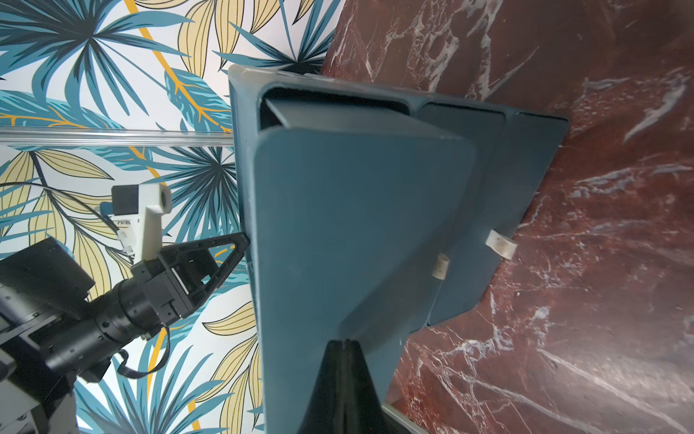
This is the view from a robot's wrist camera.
Prompt: Please determine whether pixel (202, 296) is closer to the camera than pixel (149, 379).
Response: yes

Prompt: How much distance separates the camera from pixel (168, 122)?
Response: about 72 cm

Prompt: Is pixel (365, 353) at less than 20 cm from the camera?
Response: yes

